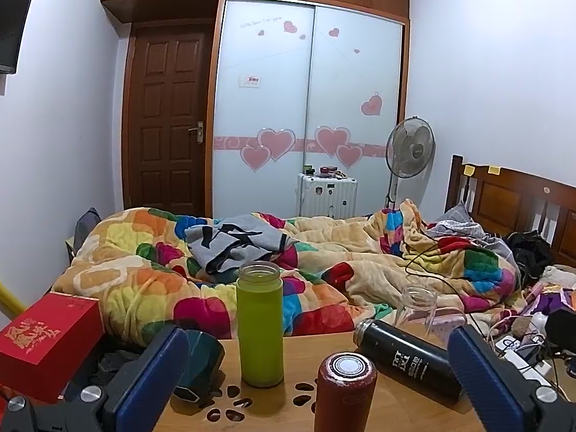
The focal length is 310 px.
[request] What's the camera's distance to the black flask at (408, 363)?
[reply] 44cm
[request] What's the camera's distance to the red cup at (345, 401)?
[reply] 29cm
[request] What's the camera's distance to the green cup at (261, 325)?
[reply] 40cm
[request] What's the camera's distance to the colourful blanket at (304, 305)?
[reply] 78cm
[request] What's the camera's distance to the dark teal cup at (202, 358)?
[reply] 39cm
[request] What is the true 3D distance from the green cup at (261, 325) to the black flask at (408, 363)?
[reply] 23cm
